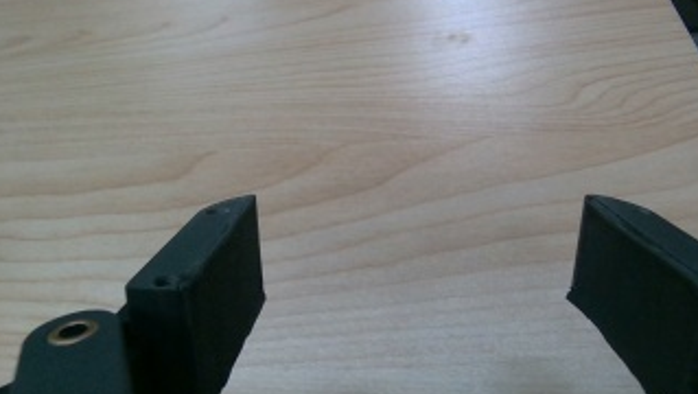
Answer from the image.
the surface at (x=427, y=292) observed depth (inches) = 5.7
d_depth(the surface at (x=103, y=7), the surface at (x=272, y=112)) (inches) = 3.2
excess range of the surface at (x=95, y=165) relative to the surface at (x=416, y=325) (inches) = 2.6
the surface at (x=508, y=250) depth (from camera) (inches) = 5.8
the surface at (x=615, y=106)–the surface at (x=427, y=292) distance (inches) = 4.1
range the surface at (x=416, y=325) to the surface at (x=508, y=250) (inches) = 1.5
